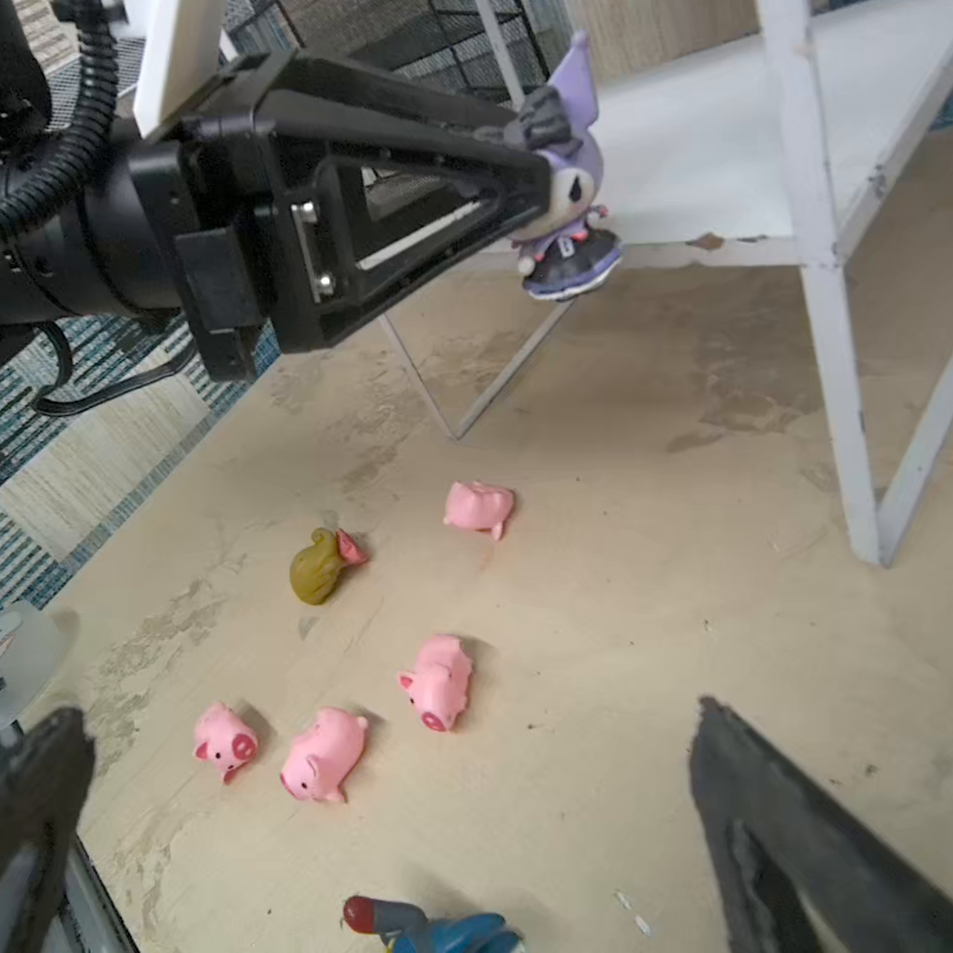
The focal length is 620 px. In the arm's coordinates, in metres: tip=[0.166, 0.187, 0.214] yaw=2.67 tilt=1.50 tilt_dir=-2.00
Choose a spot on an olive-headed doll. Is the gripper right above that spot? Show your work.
Olive-headed doll: pixel (322, 578)
Going straight down, the gripper lands: below the picture
Error right in the picture ≈ -0.148 m
Error up in the picture ≈ 0.250 m
Picture right, in the arm's axes = (cos(yaw), sin(yaw)) = (cos(2.67), sin(2.67)) = (-0.891, 0.454)
Picture up, in the arm's axes = (-sin(yaw), cos(yaw)) = (-0.454, -0.891)
Move = error right × picture right + error up × picture up = -0.148 × (-0.891, 0.454) + 0.250 × (-0.454, -0.891) = (0.018, -0.290) m
Target = tip + move = (0.166, 0.187) + (0.018, -0.290) = (0.184, -0.103) m
Length of the move = √(0.018² + (-0.290)²) = 0.291 m
Lined up (within 0.02 m)? 0.291 ≥ 0.02, so no
